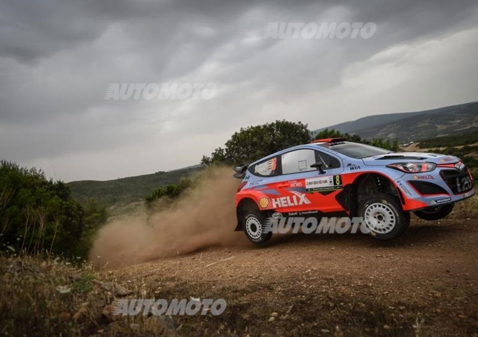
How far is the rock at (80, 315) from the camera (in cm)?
363.1
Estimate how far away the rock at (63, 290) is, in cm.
417.4
